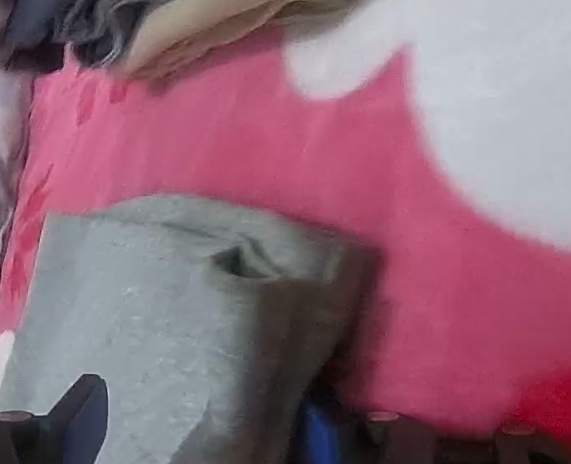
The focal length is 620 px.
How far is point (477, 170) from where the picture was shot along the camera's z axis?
11.9 cm

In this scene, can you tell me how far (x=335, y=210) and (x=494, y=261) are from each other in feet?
0.169

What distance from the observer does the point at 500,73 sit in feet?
0.387

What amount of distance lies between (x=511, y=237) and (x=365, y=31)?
7.7 centimetres

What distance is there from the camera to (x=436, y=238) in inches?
4.92

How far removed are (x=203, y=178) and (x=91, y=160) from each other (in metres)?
0.187

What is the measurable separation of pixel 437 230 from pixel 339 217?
34 millimetres

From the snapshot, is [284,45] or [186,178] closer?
[284,45]

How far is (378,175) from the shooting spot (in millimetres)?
145

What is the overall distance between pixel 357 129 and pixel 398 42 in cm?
2.4

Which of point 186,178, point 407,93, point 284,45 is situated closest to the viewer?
point 407,93

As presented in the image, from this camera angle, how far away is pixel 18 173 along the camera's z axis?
1.879ft

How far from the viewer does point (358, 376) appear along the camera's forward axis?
0.134m

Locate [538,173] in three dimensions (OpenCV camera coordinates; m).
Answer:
(0.047, -0.011, 0.107)

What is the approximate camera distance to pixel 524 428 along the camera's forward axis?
93mm

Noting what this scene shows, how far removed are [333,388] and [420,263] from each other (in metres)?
0.035

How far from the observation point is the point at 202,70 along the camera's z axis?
0.255m

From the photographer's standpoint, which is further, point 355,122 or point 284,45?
point 284,45

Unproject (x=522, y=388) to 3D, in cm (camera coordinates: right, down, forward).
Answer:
(4.2, 2.7, 10.1)

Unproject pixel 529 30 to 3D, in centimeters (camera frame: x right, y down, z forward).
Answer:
(5.0, -4.0, 11.3)

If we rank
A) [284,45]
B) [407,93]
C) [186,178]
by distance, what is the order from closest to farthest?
[407,93], [284,45], [186,178]

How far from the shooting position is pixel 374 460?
0.092 m
